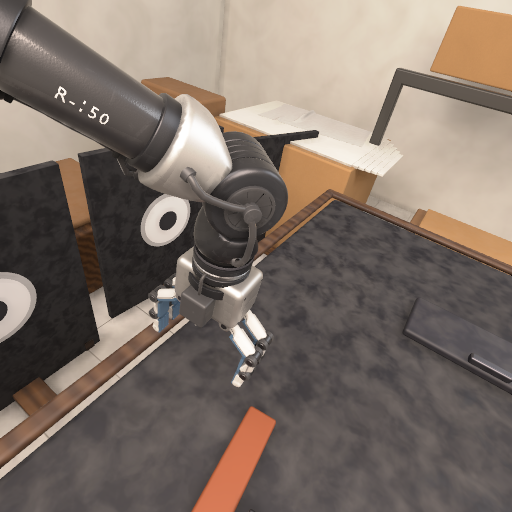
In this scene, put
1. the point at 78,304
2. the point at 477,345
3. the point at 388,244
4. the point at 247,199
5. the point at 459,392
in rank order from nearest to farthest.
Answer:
the point at 247,199
the point at 459,392
the point at 477,345
the point at 388,244
the point at 78,304

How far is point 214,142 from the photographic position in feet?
0.759

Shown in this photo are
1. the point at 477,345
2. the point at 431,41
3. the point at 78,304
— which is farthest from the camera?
the point at 431,41

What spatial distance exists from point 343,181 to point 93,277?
1353mm

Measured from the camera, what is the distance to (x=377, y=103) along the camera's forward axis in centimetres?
270.8

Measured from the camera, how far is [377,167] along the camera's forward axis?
175.7cm

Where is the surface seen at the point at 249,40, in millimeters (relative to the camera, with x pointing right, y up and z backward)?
(-61, 2011, -3074)

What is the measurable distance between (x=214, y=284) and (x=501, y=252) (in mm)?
1820

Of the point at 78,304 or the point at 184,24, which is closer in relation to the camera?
the point at 78,304

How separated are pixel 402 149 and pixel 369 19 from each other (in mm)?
1003

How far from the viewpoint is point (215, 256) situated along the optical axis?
30.2 cm

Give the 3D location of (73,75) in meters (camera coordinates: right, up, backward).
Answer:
(-0.103, 0.102, -0.185)

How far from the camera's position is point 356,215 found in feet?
3.728

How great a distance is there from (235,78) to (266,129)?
5.920 ft

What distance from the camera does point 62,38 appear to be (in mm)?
183

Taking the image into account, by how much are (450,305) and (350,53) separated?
253.8 centimetres

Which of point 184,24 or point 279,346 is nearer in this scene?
point 279,346

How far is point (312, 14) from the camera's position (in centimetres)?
268.1

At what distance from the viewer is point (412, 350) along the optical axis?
71.0 centimetres

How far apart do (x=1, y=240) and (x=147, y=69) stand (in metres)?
2.326

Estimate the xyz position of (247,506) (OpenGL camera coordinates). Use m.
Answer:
(-0.012, -0.344, -0.452)

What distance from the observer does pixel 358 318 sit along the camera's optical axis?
0.759 meters

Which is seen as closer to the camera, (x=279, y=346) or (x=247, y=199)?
(x=247, y=199)
